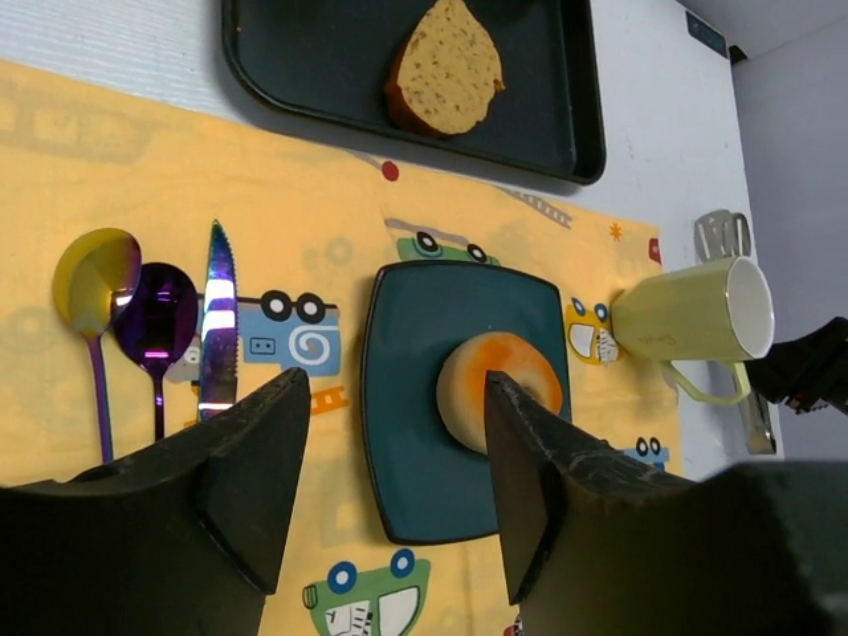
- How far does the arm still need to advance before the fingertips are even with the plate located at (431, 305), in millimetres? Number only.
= 146
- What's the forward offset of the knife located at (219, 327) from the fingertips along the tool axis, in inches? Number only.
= 3.8
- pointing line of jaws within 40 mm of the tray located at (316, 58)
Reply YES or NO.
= NO
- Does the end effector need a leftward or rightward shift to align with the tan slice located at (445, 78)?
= right
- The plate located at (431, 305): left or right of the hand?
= right
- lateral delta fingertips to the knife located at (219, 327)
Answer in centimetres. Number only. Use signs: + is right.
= -10.2
